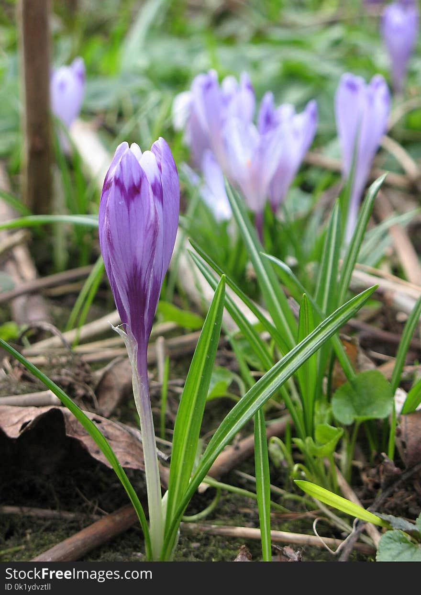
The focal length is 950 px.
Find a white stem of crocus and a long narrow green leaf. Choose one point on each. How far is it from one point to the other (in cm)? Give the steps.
White stem of crocus: at (147, 444), depth ≈ 24.8 cm
Long narrow green leaf: at (260, 399), depth ≈ 24.3 cm
Offset across the image ≈ 3.2 cm
Depth offset = 24.8 - 24.3 = 0.5 cm
Straight-line distance = √(offset across the image² + depth offset²) = √(3.2² + 0.5²) = 3.2 cm
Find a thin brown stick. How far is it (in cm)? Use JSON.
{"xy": [273, 536], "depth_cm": 27.5}
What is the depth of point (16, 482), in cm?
29.3
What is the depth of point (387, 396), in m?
0.28
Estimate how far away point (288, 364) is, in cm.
24.6
